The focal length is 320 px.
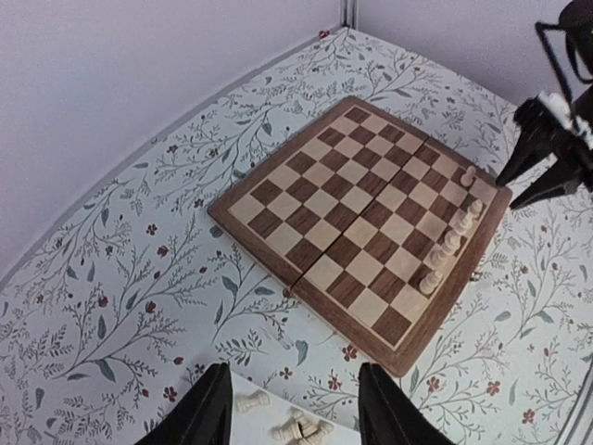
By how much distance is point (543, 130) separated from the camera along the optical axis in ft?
0.573

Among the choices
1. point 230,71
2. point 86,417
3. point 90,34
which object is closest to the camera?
point 86,417

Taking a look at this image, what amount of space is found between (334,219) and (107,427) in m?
0.364

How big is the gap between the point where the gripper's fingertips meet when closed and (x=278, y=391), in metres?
0.228

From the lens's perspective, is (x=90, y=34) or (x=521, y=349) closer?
(x=521, y=349)

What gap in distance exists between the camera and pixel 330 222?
0.351 meters

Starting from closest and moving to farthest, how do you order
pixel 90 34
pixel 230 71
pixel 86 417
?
pixel 86 417 → pixel 90 34 → pixel 230 71

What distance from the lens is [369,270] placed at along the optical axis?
31.9 centimetres

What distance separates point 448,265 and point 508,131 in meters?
0.312

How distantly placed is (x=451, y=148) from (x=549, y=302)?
263 mm

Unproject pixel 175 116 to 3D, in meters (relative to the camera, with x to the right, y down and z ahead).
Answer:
(-0.212, -0.181, 0.519)

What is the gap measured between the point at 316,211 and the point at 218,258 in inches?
5.05

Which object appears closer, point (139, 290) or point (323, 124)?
point (139, 290)

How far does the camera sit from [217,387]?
0.078m

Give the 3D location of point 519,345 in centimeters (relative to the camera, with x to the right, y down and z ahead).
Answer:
(25.8, 14.6, 27.9)

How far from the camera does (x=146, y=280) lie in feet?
1.176

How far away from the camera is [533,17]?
0.369m

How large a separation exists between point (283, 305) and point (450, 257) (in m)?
0.191

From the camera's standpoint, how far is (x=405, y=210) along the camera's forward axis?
352mm

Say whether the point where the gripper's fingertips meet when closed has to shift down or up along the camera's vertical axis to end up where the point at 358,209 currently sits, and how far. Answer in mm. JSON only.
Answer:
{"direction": "up", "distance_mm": 61}

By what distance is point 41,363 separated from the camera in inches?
11.87

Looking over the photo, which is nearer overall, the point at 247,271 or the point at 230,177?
the point at 247,271

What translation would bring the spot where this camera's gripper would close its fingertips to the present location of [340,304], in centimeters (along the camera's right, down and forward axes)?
(4.6, 3.4, 20.9)

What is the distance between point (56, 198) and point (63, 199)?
0.012 meters

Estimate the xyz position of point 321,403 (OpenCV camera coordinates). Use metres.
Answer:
(0.027, 0.184, 0.276)

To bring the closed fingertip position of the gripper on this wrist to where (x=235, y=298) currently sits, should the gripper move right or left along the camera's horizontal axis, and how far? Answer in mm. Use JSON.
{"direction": "left", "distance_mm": 65}

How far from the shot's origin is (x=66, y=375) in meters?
0.295
